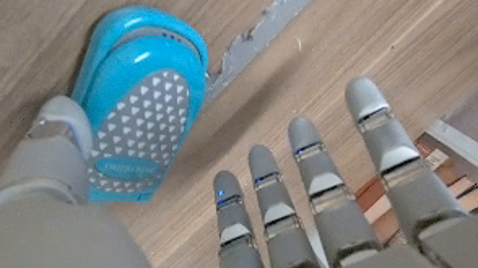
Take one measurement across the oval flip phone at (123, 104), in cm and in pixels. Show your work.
Physical span ≈ 5.1 cm
Edges: (74, 88), (191, 127)
Apparent span = √((191 − 74)² + (127 − 88)²) = 123 px
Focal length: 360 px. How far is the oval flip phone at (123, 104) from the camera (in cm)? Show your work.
Distance from the camera = focal length × physical span / apparent span = 360 × 5.1 / 123 = 14.9 cm
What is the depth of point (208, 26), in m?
0.174
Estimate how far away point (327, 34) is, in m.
0.219
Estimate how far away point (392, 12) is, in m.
0.235
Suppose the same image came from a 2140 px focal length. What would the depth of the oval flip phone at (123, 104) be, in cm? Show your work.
Distance from the camera = focal length × physical span / apparent span = 2140 × 5.1 / 123 = 88.7 cm
